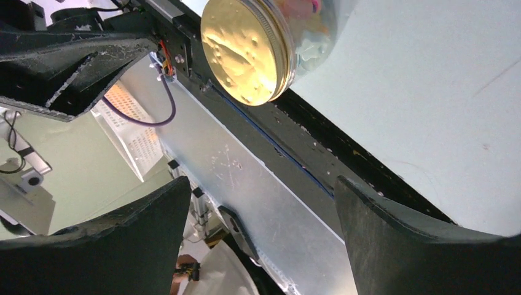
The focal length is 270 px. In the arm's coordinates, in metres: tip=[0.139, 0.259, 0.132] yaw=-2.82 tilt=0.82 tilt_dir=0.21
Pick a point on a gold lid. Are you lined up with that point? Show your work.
Gold lid: pixel (243, 42)
Where the gripper would land if lowered straight down: (376, 92)
Offset right in the image ≈ -0.072 m
Offset up in the image ≈ 0.039 m
Image right, in the arm's axes = (cos(yaw), sin(yaw)) = (cos(-2.82), sin(-2.82)) = (-0.949, -0.316)
Image up, in the arm's axes = (-sin(yaw), cos(yaw)) = (0.316, -0.949)
Move = offset right * image right + offset up * image up = -0.072 * (-0.949, -0.316) + 0.039 * (0.316, -0.949) = (0.081, -0.014) m
Target = tip + move = (0.139, 0.259) + (0.081, -0.014) = (0.220, 0.245) m
Distance to move = sqrt(0.081^2 + (-0.014)^2) = 0.082 m
Lined up (within 0.02 m)? 0.082 >= 0.02, so no
